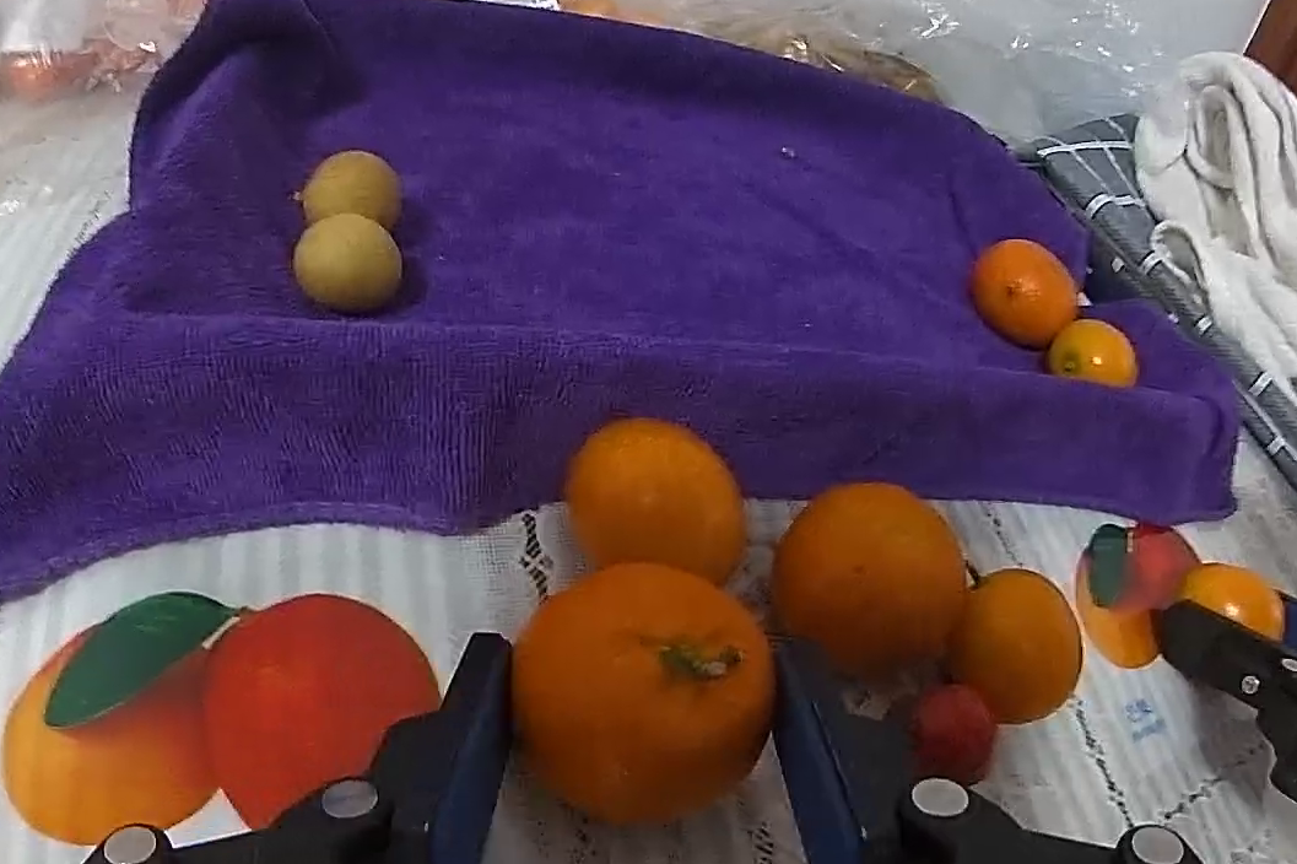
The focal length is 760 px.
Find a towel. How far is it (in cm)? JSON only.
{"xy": [604, 223], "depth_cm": 22.1}
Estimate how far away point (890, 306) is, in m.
0.238
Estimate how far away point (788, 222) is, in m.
0.256
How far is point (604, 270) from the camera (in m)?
0.205
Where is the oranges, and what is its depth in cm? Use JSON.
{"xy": [641, 692], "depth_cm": 9.8}
